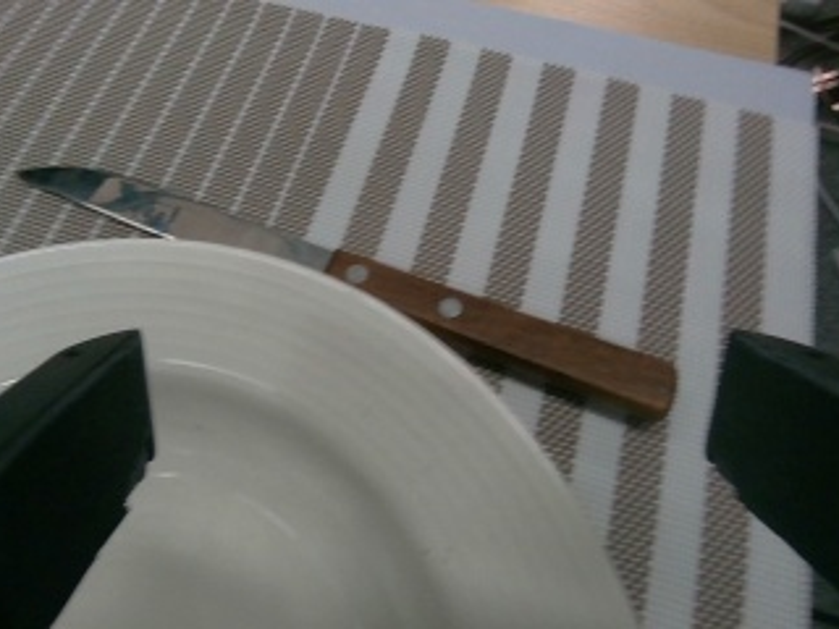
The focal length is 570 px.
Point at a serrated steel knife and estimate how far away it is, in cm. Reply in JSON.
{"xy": [549, 352], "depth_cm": 15.1}
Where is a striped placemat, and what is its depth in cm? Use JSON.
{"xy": [588, 195], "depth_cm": 18.0}
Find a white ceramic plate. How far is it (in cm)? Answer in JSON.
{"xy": [352, 499], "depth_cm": 12.5}
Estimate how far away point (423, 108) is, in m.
0.194
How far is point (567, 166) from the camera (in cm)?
18.4
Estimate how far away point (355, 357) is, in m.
0.126
